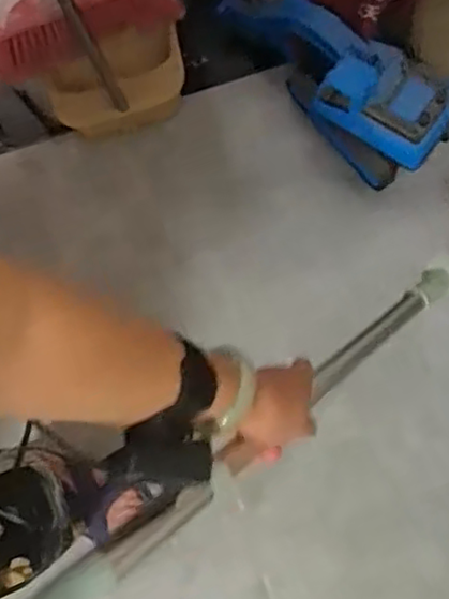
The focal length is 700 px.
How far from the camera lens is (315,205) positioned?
49.26 inches

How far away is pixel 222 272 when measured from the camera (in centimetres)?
127.2

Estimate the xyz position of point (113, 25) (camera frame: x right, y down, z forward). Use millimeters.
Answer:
(-180, -443, 1102)

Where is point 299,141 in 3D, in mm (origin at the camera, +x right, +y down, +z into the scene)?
(136, -286, 1249)

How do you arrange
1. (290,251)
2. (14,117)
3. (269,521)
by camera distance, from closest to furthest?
(269,521) < (290,251) < (14,117)

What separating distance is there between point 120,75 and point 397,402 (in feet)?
2.435

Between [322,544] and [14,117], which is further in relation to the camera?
[14,117]

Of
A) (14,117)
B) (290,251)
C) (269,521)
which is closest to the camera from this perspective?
(269,521)

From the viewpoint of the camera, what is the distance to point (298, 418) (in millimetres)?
567

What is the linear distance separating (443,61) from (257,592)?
881mm

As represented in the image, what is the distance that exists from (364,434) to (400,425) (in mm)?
59

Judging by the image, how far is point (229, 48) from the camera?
1.256m

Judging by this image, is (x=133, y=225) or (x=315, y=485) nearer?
(x=315, y=485)

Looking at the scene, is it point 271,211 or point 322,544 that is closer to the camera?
point 322,544

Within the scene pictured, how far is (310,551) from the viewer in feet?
3.731

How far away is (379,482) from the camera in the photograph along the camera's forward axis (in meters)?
1.155

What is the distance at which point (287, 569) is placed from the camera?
1131 millimetres

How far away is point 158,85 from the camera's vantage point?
123.0 cm

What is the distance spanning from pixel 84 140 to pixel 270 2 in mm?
424

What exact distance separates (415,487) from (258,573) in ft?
0.932

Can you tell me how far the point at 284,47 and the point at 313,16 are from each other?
0.077m

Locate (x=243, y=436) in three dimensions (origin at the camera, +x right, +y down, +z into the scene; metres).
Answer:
(0.015, 0.107, 0.560)

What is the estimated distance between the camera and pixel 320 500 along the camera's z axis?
1150 mm
